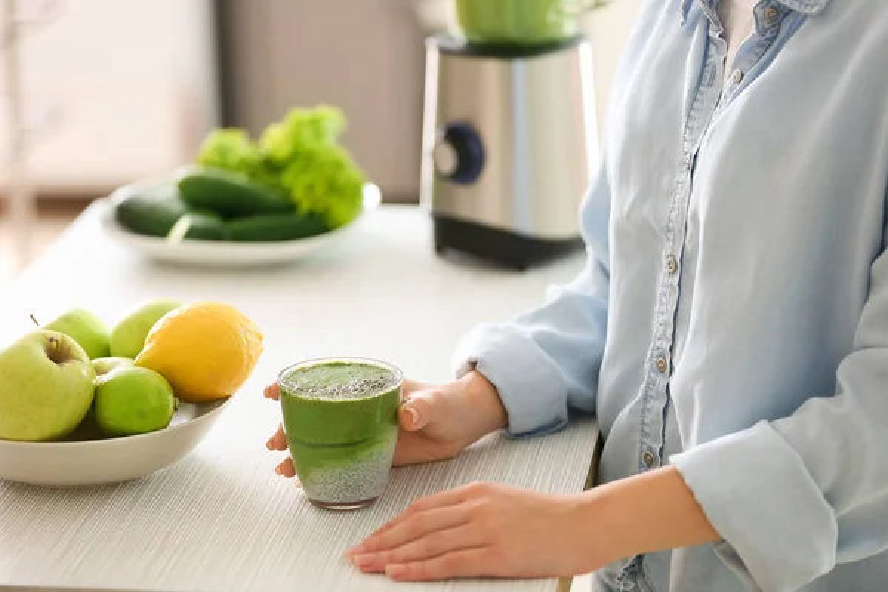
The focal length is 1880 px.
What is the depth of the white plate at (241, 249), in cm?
179.6
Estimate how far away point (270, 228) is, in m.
1.815
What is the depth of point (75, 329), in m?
1.356
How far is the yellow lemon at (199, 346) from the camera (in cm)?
130.9
